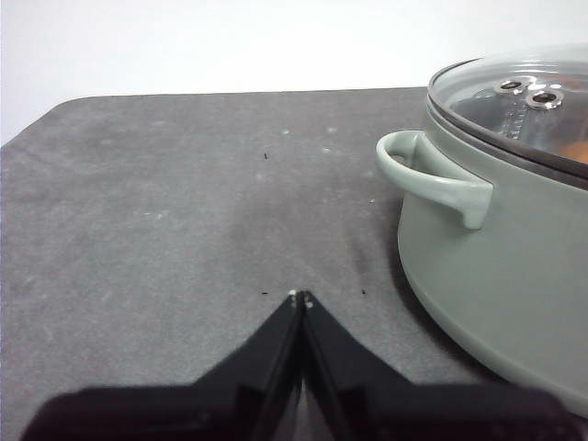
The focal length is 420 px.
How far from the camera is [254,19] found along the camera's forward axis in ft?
2.27

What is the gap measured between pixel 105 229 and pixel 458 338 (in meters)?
0.31

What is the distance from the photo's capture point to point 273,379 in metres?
0.08

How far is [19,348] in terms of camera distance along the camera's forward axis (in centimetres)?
27.1

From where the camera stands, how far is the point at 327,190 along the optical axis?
43.7 cm

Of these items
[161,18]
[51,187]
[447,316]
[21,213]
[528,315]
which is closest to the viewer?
[528,315]

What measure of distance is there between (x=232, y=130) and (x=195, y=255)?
0.29m

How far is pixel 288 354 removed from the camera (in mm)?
97

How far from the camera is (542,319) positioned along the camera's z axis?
0.637 feet

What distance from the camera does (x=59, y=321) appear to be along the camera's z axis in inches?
11.44

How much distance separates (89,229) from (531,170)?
0.36 metres

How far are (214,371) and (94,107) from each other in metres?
0.72

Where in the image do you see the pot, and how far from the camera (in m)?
(496, 277), 0.206 m

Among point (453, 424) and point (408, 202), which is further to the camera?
point (408, 202)

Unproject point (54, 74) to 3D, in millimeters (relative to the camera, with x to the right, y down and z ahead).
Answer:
(-422, -251, 718)

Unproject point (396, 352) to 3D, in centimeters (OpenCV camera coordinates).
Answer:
(6.0, 8.3, 26.4)

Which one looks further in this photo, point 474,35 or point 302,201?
point 474,35

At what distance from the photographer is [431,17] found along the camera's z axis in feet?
2.31

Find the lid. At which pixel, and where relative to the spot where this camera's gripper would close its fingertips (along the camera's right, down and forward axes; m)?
(478, 87), offset (0.126, -0.122, 0.166)
